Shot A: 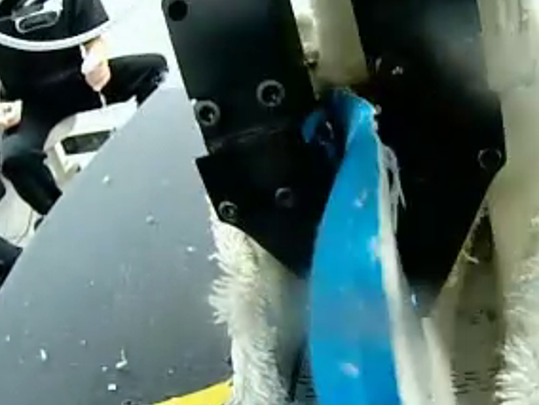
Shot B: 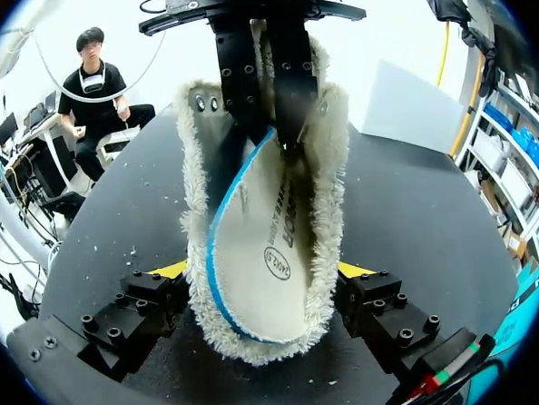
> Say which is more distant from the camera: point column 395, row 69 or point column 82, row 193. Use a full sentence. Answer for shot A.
In terms of distance to the camera, between point column 395, row 69 and point column 82, row 193 the larger belongs to point column 82, row 193.
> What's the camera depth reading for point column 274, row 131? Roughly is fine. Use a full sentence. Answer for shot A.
The camera sees point column 274, row 131 at a depth of 71 millimeters.
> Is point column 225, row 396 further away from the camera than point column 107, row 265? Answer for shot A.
No.
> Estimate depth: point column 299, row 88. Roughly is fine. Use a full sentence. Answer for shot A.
Along the camera's viewing axis, point column 299, row 88 is 68 millimeters out.
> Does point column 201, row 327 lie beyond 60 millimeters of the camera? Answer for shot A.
Yes.
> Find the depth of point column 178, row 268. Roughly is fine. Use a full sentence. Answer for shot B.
Relative to the camera, point column 178, row 268 sits at a depth of 88 millimeters.
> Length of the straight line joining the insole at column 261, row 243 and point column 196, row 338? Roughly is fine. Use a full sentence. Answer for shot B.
The actual distance between the insole at column 261, row 243 and point column 196, row 338 is close to 74 millimeters.
